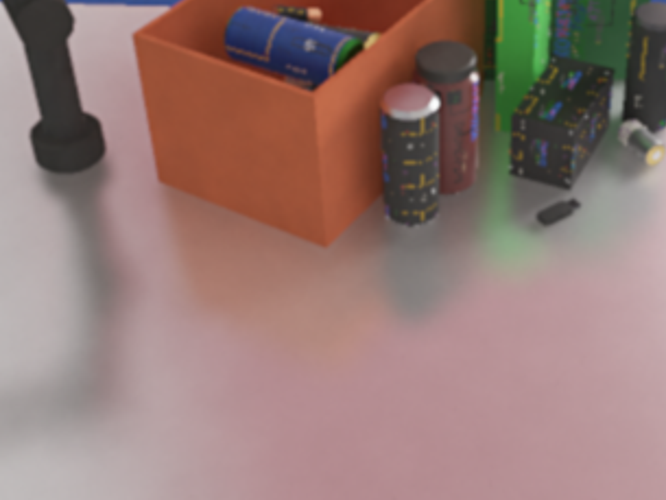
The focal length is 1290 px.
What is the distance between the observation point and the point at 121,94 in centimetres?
143.8

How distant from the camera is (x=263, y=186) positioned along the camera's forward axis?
48.29 inches

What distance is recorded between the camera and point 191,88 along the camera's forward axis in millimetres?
1203

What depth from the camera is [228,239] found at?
4.084ft

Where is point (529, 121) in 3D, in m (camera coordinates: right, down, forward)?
(0.190, -0.125, 1.241)

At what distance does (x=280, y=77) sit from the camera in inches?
56.08

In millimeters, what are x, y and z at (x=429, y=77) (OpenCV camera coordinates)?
(88, -159, 1188)

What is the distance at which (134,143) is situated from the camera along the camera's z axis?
1.370 meters

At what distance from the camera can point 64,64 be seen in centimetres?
127.4

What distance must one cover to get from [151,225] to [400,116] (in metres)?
0.272

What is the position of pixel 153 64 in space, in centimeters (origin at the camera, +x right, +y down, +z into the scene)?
(-16.2, -17.0, 121.4)

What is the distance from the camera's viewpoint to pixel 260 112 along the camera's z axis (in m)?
1.167

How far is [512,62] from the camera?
129.3 centimetres
